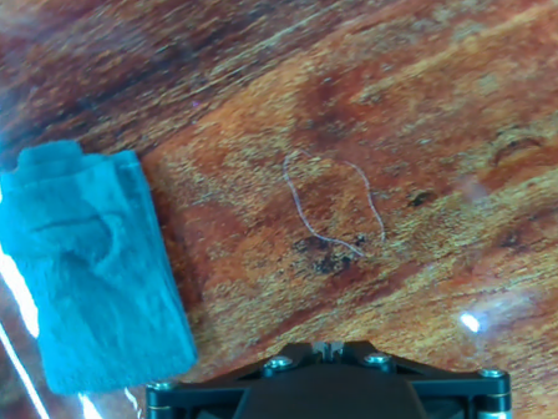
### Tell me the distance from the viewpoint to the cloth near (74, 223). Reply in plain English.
The distance between the lens and the cloth near (74, 223) is 429 millimetres.

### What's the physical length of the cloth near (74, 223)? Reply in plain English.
A ruler laid along the cloth near (74, 223) would read about 201 millimetres.

